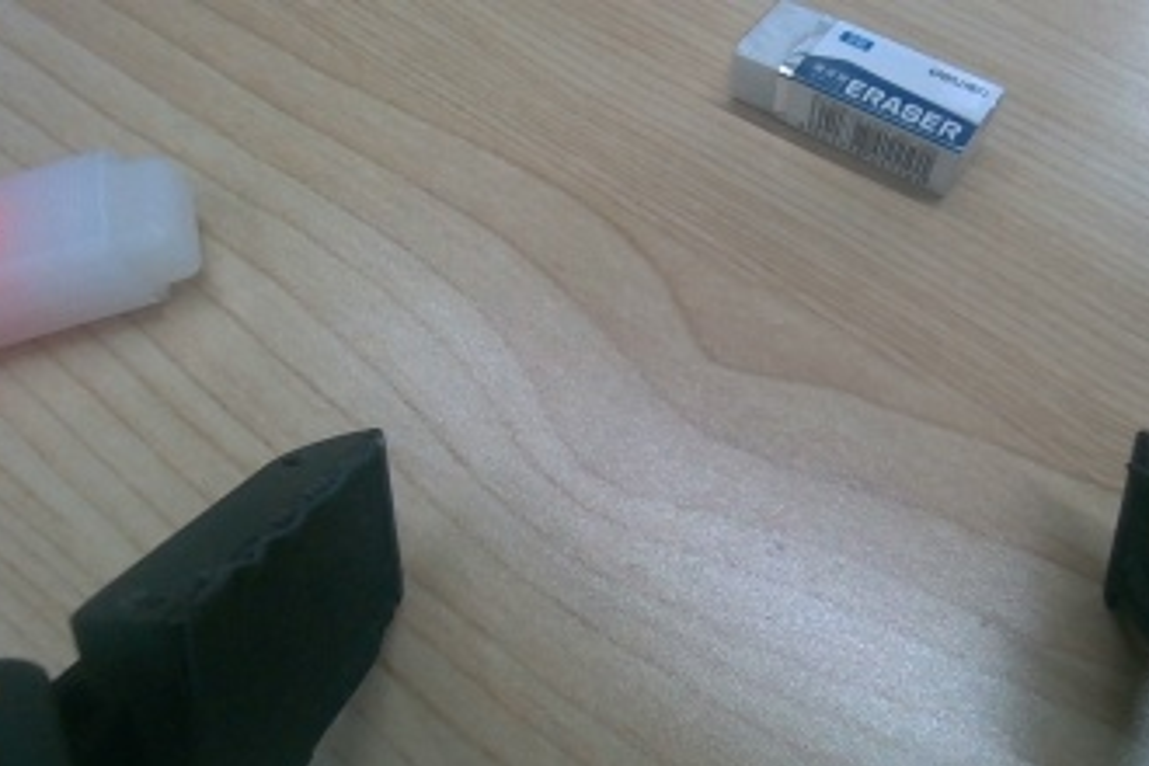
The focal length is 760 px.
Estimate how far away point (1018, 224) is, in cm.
12.5
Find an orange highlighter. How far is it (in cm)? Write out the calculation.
Position in the image: (60, 245)
Endpoints: (42, 168), (83, 323)
Size in pixels = sqrt((83 - 42)^2 + (323 - 168)^2) = 160 px
Real size ≈ 2.4 cm
Distance from the camera = focal length * real size / size in pixels = 760 * 2.4 / 160 = 11.4 cm
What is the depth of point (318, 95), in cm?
13.9
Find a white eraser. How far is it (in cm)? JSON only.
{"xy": [861, 92], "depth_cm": 12.3}
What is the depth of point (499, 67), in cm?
14.2
